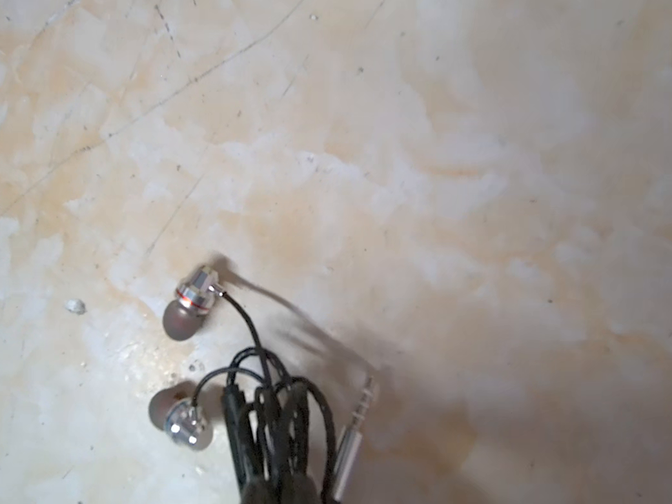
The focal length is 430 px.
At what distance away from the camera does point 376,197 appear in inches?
5.19

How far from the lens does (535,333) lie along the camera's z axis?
0.405 feet

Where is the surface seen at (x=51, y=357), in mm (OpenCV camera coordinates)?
(-101, 35, 141)

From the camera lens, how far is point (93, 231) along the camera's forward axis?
0.468 feet

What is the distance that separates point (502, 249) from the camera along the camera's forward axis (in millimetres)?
126

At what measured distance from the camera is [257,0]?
0.142m

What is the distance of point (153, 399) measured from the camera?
0.427 feet

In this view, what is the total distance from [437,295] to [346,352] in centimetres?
3.0

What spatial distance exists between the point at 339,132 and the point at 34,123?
0.378 feet

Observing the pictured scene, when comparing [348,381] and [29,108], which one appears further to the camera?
[29,108]

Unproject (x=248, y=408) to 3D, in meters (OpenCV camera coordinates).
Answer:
(-0.024, 0.040, 0.115)

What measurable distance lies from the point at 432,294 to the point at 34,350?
0.137m

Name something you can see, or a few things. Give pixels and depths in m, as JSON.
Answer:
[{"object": "silver plug", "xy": [353, 441], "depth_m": 0.124}]

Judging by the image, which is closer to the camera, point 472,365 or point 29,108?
point 472,365

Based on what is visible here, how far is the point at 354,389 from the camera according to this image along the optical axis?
12.7 centimetres

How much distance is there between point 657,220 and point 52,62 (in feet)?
0.647

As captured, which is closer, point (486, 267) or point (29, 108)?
point (486, 267)

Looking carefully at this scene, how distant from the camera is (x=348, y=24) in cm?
13.8
